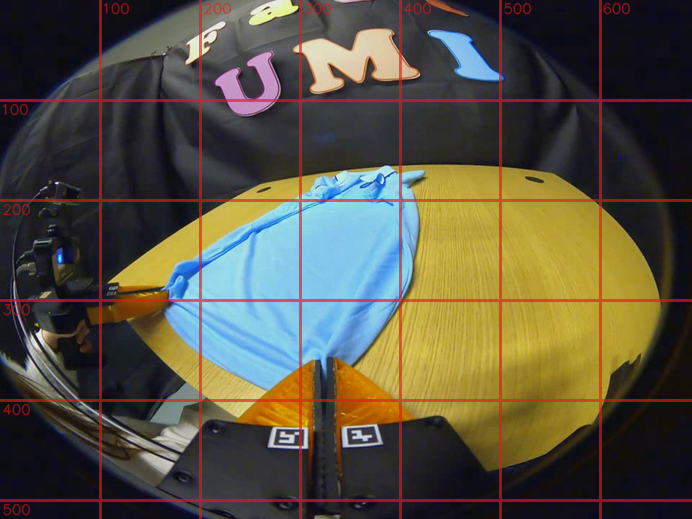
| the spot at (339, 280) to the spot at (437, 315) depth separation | 2.5 inches. |
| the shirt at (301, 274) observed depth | 10.1 inches. |
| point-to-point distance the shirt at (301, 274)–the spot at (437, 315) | 6.0 inches. |
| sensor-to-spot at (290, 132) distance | 27.2 inches. |
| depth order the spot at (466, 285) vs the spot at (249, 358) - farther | The spot at (466, 285). |
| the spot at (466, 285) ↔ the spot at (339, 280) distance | 5.0 inches. |
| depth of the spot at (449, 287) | 7.7 inches. |
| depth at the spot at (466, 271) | 8.2 inches. |
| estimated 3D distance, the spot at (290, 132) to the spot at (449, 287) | 31.0 inches. |
